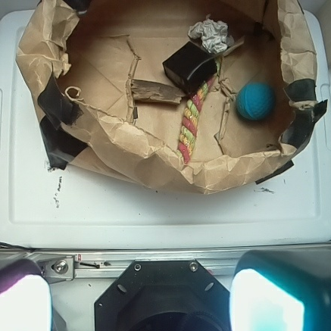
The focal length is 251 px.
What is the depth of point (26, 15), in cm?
30.5
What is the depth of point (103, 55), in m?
0.291
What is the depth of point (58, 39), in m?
0.203
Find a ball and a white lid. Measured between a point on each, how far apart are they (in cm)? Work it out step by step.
Ball: at (256, 100), depth ≈ 25.9 cm
White lid: at (167, 212), depth ≈ 28.0 cm
Offset in the image plane ≈ 15.1 cm
Depth offset = 28.0 - 25.9 = 2.1 cm
Distance = √(offset in the image plane² + depth offset²) = √(15.1² + 2.1²) = 15.2 cm
